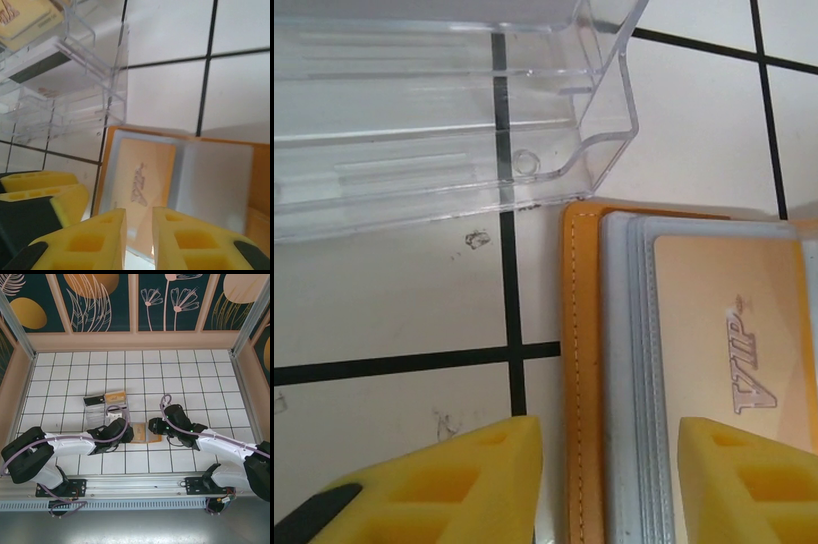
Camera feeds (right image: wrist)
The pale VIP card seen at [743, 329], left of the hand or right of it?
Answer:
The pale VIP card seen at [743, 329]? right.
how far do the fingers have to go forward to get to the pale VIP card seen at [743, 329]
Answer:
Still 4.3 centimeters.
